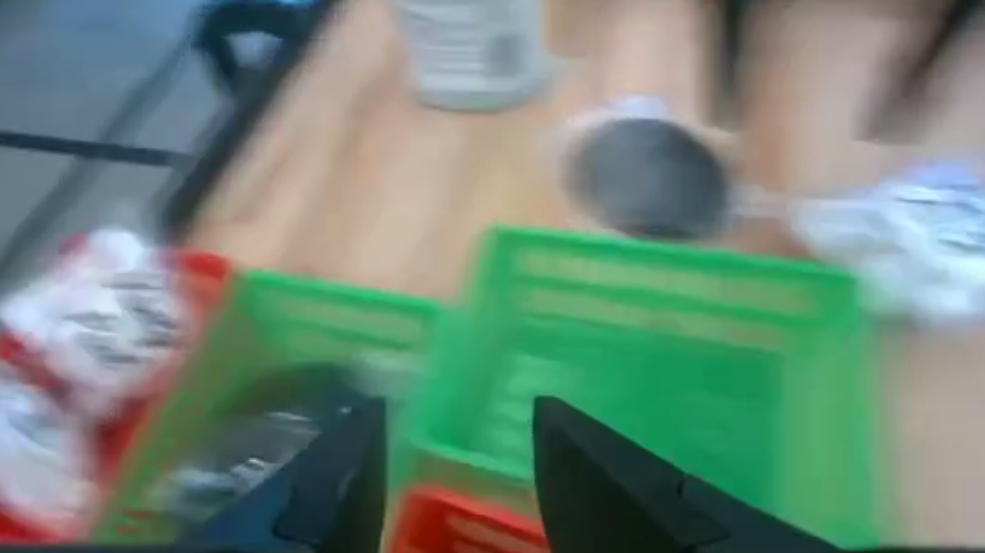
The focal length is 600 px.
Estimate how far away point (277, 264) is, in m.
0.364
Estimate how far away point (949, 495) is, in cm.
22.8
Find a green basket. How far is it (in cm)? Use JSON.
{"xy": [700, 345], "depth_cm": 27.8}
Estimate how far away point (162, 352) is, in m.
0.294
